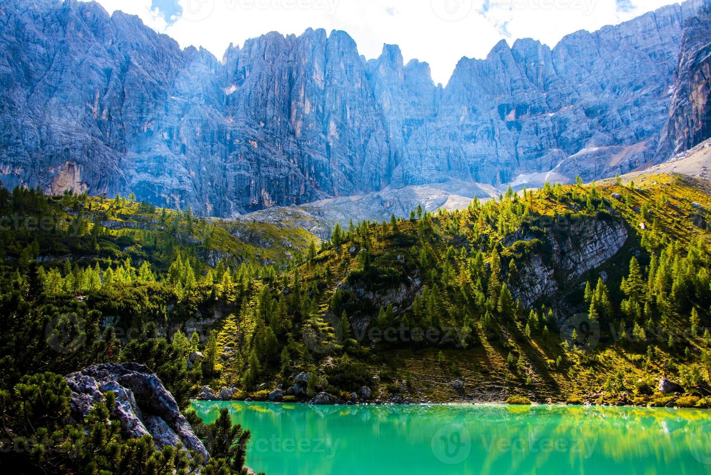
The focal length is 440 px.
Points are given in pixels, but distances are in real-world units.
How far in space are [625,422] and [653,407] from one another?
21.3m

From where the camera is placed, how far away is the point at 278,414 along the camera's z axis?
72188 mm

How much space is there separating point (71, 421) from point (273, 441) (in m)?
41.5

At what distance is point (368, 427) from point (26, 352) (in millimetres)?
52267

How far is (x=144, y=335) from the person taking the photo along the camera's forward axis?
99.8ft

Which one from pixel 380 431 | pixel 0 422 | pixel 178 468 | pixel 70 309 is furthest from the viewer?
pixel 380 431

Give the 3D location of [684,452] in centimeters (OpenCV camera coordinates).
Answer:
(3411, 2231, 4522)

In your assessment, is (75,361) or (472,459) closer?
(75,361)

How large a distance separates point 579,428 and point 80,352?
205 ft

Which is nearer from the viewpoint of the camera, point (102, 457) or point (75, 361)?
point (102, 457)

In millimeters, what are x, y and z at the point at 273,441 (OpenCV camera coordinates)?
(-9538, 23718, 50688)

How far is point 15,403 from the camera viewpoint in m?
11.9

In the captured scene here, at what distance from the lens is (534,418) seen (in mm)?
68312

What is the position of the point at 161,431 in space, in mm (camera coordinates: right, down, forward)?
(-8080, 8080, 18172)

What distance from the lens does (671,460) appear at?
42.6 metres

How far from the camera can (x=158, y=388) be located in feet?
63.9

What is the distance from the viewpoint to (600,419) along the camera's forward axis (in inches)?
2697

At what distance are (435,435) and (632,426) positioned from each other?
1155 inches

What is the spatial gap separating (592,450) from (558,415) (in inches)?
1047

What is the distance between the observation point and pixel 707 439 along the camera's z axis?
50.4 m

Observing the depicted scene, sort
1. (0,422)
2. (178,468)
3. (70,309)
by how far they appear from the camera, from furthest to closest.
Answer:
(70,309) → (178,468) → (0,422)

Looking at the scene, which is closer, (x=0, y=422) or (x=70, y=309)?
(x=0, y=422)

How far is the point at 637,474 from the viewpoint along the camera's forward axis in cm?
3788
